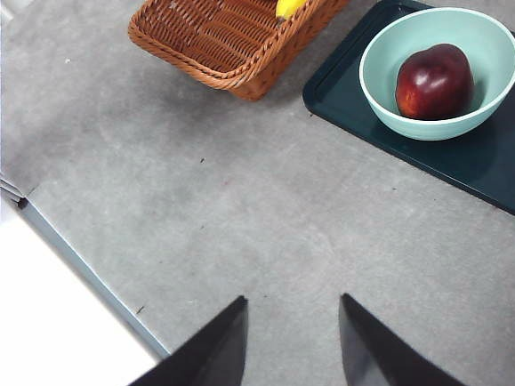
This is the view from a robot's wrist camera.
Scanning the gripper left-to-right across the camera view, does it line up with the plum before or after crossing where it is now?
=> after
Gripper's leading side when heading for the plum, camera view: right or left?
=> right
